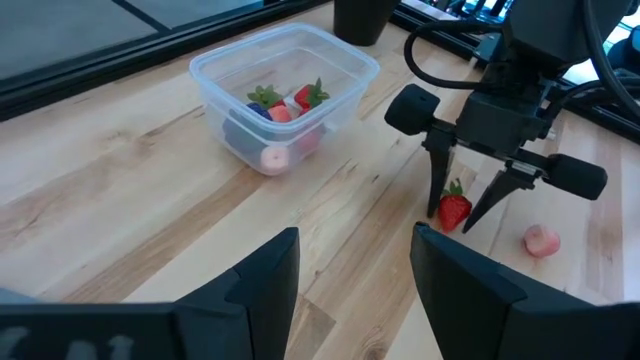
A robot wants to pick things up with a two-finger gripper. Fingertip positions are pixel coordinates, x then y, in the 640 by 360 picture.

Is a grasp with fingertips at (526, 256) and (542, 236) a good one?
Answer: Yes

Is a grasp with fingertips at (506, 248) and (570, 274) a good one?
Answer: No

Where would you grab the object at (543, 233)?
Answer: [[504, 220], [569, 273]]

